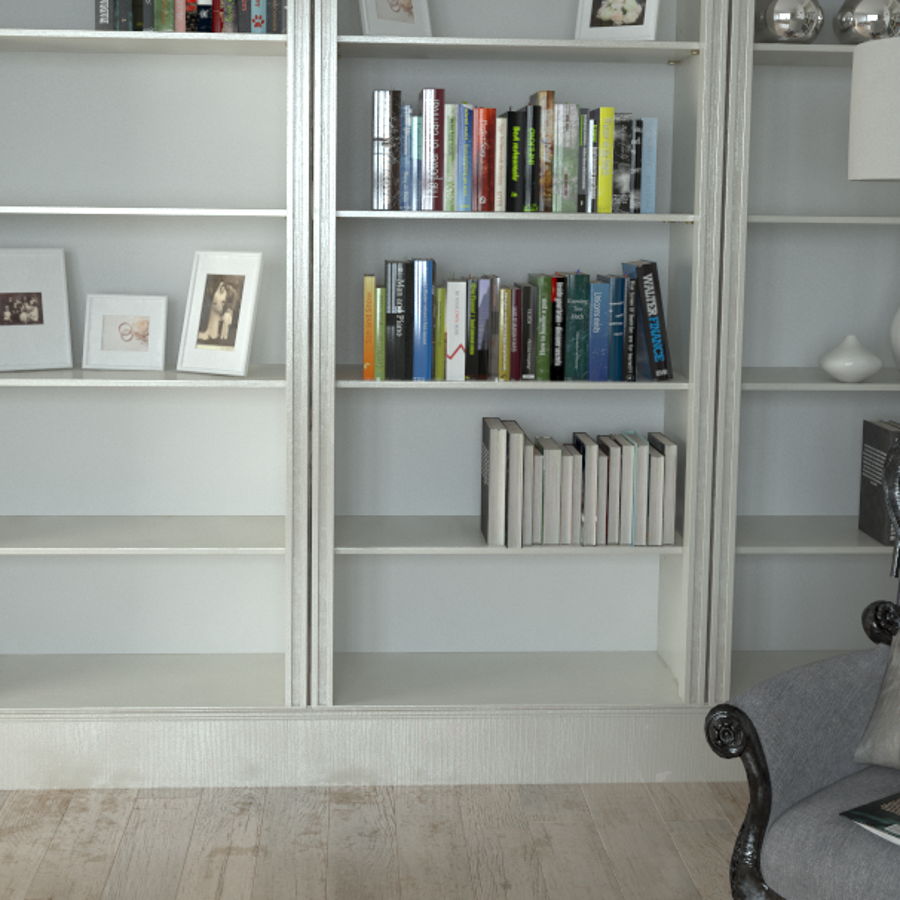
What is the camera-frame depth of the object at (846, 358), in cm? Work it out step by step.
Opposite edges: (834, 347), (866, 379)
Actual size across the view ≈ 11.2 cm
Size in pixels = √((866 - 834)² + (379 - 347)²) = 45 px
Focal length ≈ 1320 px
Distance from the camera = focal length · actual size / size in pixels = 1320 · 11.2 / 45 = 328.5 cm
